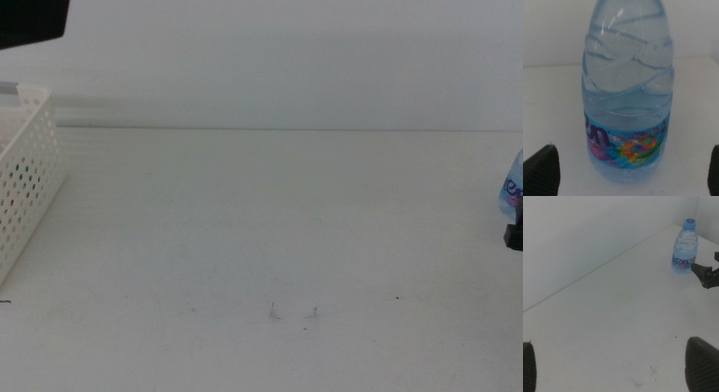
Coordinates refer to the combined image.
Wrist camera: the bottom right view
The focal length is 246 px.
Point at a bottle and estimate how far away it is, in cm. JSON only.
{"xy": [684, 245], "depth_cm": 66.5}
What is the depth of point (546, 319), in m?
0.698
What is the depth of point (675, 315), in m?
0.643
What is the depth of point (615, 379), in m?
0.553
